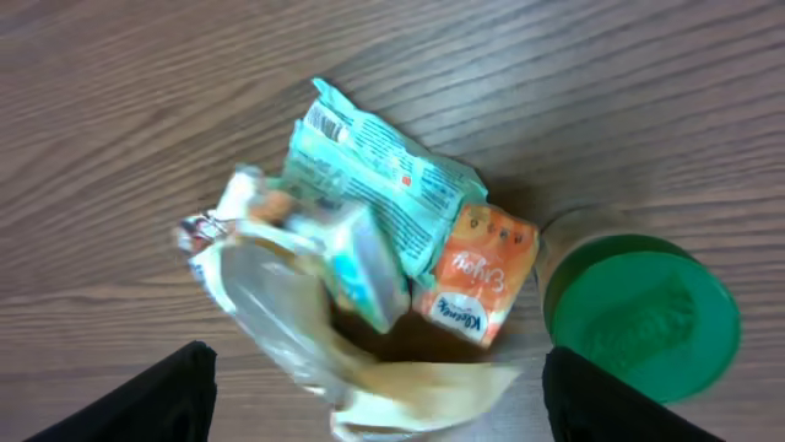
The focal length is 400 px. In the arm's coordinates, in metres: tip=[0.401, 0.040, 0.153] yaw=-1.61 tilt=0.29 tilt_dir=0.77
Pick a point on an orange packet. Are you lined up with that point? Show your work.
Orange packet: pixel (486, 259)
Where the gripper would land: (439, 233)
Offset right in the picture ~ 0.025 m
Offset up in the picture ~ -0.015 m
Picture right, in the arm's axes = (cos(yaw), sin(yaw)) = (cos(-1.61), sin(-1.61)) = (-0.039, -0.999)
Picture up, in the arm's axes = (-sin(yaw), cos(yaw)) = (0.999, -0.039)
Move = offset right * picture right + offset up * picture up = 0.025 * (-0.039, -0.999) + (-0.015) * (0.999, -0.039) = (-0.016, -0.024) m
Goal = tip + move = (0.401, 0.040) + (-0.016, -0.024) = (0.385, 0.016) m
Length of the move = sqrt((-0.016)**2 + (-0.024)**2) = 0.029 m
Lined up (within 0.02 m)? 0.029 >= 0.02, so no
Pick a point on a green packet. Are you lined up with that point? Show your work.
Green packet: pixel (356, 161)
Where the gripper would land: (439, 233)
Offset right in the picture ~ -0.050 m
Offset up in the picture ~ 0.035 m
Picture right, in the arm's axes = (cos(yaw), sin(yaw)) = (cos(-1.61), sin(-1.61)) = (-0.039, -0.999)
Picture up, in the arm's axes = (-sin(yaw), cos(yaw)) = (0.999, -0.039)
Move = offset right * picture right + offset up * picture up = -0.050 * (-0.039, -0.999) + 0.035 * (0.999, -0.039) = (0.037, 0.049) m
Goal = tip + move = (0.401, 0.040) + (0.037, 0.049) = (0.438, 0.089) m
Length of the move = sqrt(0.037**2 + 0.049**2) = 0.061 m
Lined up (within 0.02 m)? 0.061 >= 0.02, so no
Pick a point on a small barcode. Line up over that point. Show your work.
Small barcode: pixel (320, 118)
Where the gripper would land: (439, 233)
Offset right in the picture ~ -0.071 m
Offset up in the picture ~ 0.059 m
Picture right, in the arm's axes = (cos(yaw), sin(yaw)) = (cos(-1.61), sin(-1.61)) = (-0.039, -0.999)
Picture up, in the arm's axes = (-sin(yaw), cos(yaw)) = (0.999, -0.039)
Move = offset right * picture right + offset up * picture up = -0.071 * (-0.039, -0.999) + 0.059 * (0.999, -0.039) = (0.062, 0.069) m
Goal = tip + move = (0.401, 0.040) + (0.062, 0.069) = (0.463, 0.109) m
Length of the move = sqrt(0.062**2 + 0.069**2) = 0.093 m
Lined up before moving (within 0.02 m)? 0.093 >= 0.02, so no
